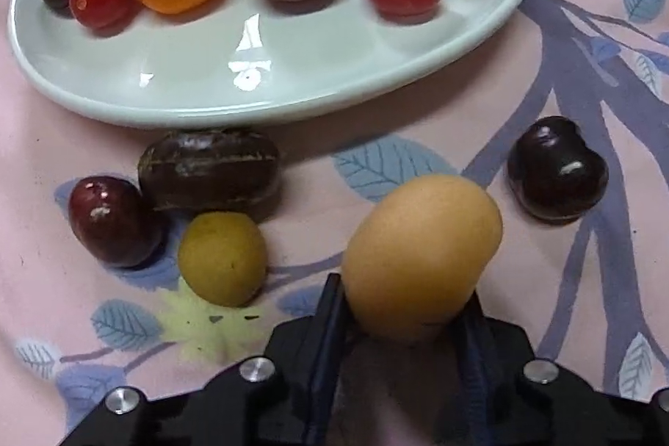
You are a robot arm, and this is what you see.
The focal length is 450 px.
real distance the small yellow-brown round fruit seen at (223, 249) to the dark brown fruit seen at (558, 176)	9.9 cm
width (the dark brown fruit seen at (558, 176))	2.8 cm
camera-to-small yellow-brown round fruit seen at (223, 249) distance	11.2 cm
